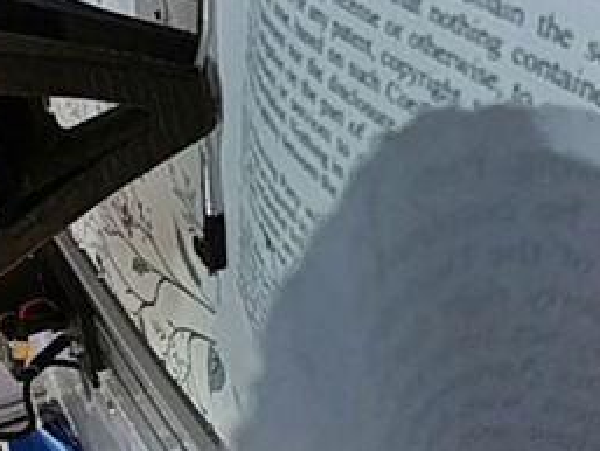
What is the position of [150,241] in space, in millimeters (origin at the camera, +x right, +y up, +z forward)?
(-63, -7, 330)

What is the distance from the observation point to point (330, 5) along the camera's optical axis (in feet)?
0.469

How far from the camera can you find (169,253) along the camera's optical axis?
31.0 centimetres

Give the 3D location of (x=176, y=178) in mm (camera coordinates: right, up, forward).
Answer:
(-43, 16, 278)

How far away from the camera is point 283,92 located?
0.164 m

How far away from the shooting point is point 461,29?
11.7 centimetres

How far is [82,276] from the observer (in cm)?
50.1

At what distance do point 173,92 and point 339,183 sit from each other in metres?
0.061

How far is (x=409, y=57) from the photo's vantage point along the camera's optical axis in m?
0.126

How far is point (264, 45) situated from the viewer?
0.554 feet

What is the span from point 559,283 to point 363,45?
6.0 cm

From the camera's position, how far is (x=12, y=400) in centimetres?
84.6

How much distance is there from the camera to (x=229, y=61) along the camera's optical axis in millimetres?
189

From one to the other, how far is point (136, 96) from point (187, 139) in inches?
0.66

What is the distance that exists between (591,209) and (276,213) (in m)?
0.094

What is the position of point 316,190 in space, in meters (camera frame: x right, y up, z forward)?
(0.003, 0.007, 0.158)
